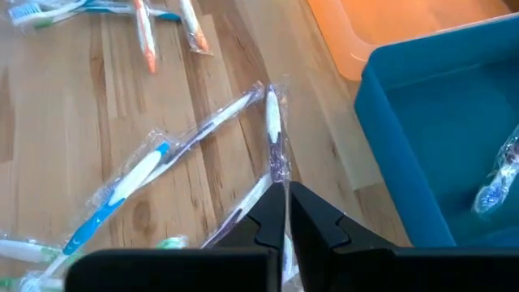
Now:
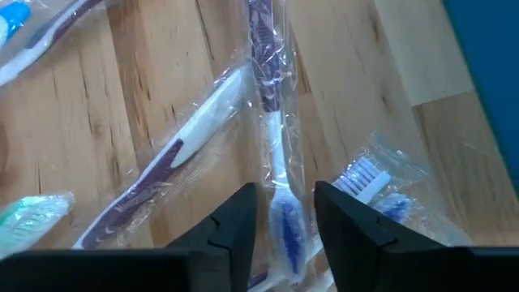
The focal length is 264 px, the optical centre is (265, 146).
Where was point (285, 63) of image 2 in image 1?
[289, 169]
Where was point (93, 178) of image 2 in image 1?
[194, 228]
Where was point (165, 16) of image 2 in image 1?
[229, 145]
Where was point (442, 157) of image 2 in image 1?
[370, 216]
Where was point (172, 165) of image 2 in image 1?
[236, 221]
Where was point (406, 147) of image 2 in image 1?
[351, 211]
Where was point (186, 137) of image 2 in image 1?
[244, 207]
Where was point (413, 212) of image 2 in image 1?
hidden
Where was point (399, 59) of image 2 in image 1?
[346, 166]
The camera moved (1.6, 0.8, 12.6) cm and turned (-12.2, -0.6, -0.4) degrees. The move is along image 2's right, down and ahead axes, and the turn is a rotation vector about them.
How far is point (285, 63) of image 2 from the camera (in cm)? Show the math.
In image 1: (289, 169)
Lens distortion: small
With the camera's turn undone = (289, 169) rotated by (12.2, 0.6, 0.4) degrees = (292, 113)
Parallax in y = 113 - 63 = 50 px
Pixels from centre = 113 - 146 = -33 px
Depth = (focal length × move down - pixels from centre × move ahead) / parallax = (264 × 0.8 - (-33) × 12.6) / 50 = (211.2 - (-415.8)) / 50 = 627 / 50 = 12.5 cm
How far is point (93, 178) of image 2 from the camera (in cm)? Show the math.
In image 1: (194, 228)
Lens distortion: small
With the camera's turn undone = (194, 228) rotated by (12.2, 0.6, 0.4) degrees = (199, 169)
Parallax in x = 199 - 93 = 106 px
Pixels from centre = 199 - 265 = -66 px
Depth = (focal length × move right - pixels from centre × move ahead) / parallax = (264 × 1.6 - (-66) × 12.6) / 106 = (422.4 - (-831.6)) / 106 = 1254 / 106 = 11.8 cm
